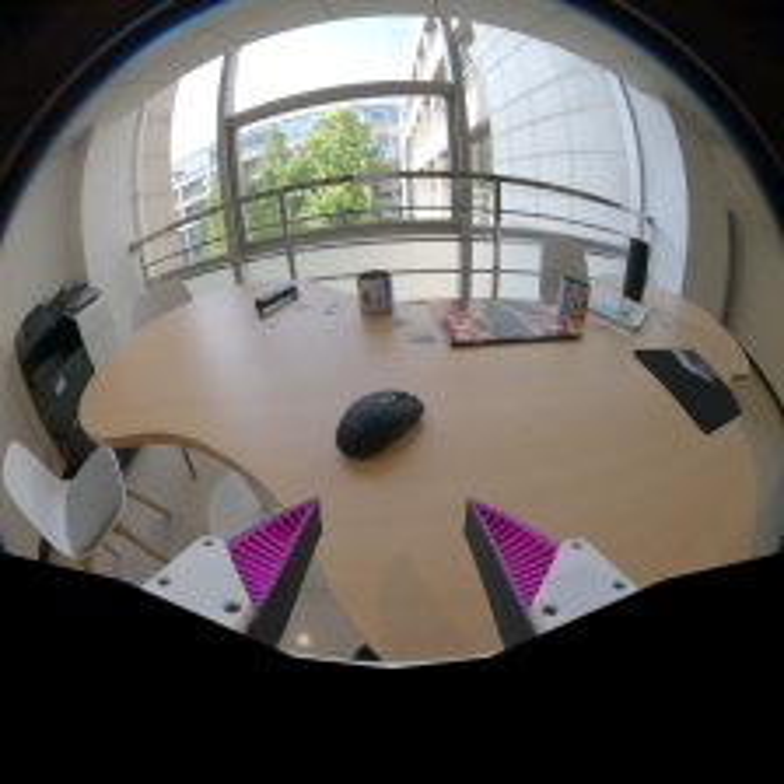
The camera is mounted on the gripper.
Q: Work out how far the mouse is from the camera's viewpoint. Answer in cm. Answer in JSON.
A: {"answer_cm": 31.7}
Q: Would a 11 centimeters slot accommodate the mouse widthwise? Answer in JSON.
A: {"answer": true}
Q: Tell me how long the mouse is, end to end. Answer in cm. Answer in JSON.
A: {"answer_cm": 9.3}
